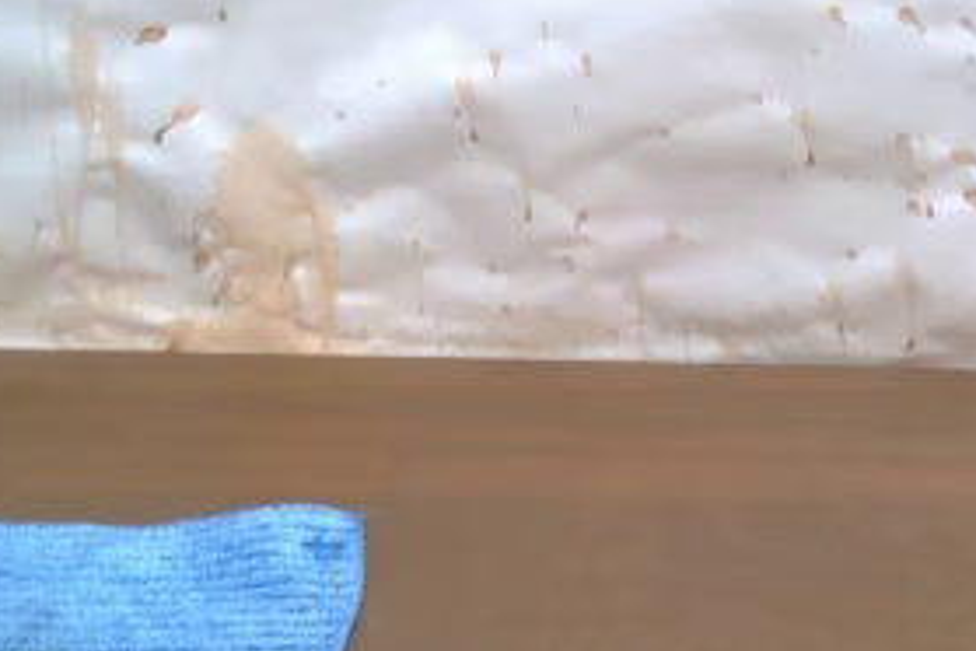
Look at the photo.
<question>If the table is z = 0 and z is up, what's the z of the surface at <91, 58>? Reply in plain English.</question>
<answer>Measured up from the table, the surface at <91, 58> is at 14.7 cm.</answer>
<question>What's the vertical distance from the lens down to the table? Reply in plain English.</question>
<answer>The camera is 25.3 cm above the table.</answer>
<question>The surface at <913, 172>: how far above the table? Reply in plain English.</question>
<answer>Measured up from the table, the surface at <913, 172> is at 10.7 cm.</answer>
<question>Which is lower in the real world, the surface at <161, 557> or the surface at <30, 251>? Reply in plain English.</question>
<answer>The one that's lower is the surface at <161, 557>.</answer>
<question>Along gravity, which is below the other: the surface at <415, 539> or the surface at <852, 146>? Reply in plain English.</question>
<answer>The one that's lower is the surface at <415, 539>.</answer>
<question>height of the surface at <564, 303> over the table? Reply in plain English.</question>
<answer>Relative to the table, the height of the surface at <564, 303> is 2.8 cm.</answer>
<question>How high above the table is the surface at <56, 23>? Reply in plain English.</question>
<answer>The surface at <56, 23> is 16.3 cm above the table.</answer>
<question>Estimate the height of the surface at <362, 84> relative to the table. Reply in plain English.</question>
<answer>The surface at <362, 84> is 13.9 cm above the table.</answer>
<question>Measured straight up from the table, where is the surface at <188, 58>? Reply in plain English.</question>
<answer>The surface at <188, 58> is 14.9 cm above the table.</answer>
